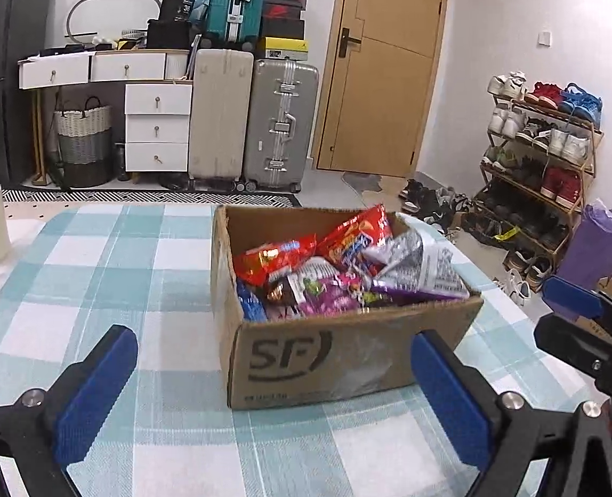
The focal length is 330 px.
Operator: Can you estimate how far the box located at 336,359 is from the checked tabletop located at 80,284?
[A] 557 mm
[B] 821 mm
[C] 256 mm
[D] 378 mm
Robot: [D] 378 mm
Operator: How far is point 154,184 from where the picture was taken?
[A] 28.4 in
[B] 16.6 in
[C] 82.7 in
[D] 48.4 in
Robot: [C] 82.7 in
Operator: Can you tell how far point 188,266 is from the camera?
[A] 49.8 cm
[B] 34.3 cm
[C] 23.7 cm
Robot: [A] 49.8 cm
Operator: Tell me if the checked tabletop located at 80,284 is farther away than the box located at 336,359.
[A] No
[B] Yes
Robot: [B] Yes
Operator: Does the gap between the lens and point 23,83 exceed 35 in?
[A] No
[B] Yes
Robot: [B] Yes
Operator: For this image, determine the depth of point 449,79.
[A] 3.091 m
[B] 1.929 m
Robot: [A] 3.091 m
